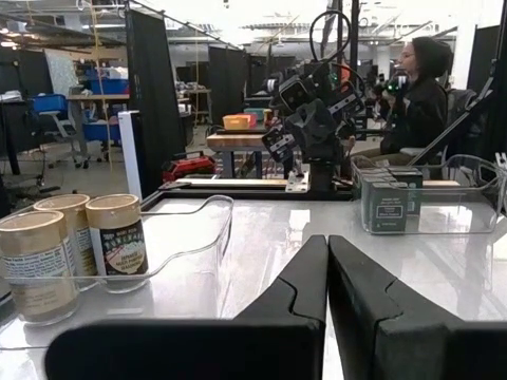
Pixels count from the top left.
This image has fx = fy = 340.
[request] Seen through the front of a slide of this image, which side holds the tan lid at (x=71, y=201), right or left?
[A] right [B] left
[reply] [B] left
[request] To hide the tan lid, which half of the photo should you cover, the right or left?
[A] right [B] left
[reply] [B] left
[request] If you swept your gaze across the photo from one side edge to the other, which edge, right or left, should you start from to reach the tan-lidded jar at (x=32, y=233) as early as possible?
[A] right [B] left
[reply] [B] left
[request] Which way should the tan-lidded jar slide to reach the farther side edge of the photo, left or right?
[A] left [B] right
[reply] [B] right
